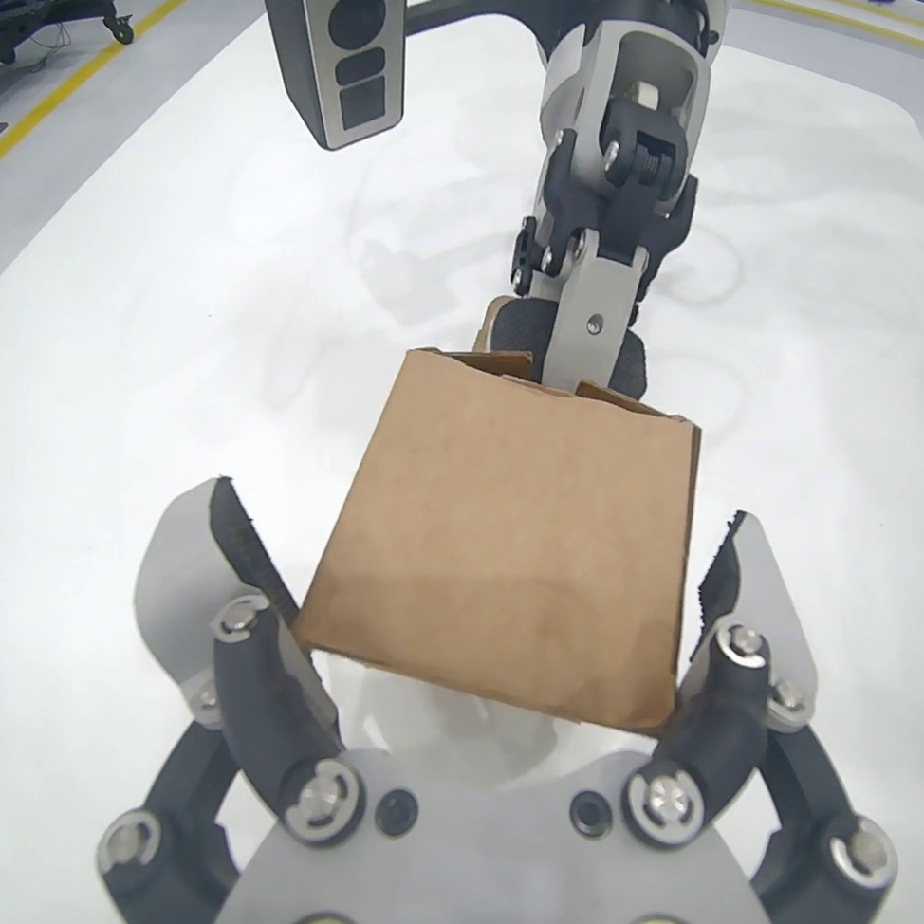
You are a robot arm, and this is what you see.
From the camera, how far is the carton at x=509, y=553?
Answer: Approximately 10.6 cm.
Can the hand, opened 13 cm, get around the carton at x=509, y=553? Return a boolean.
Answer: True
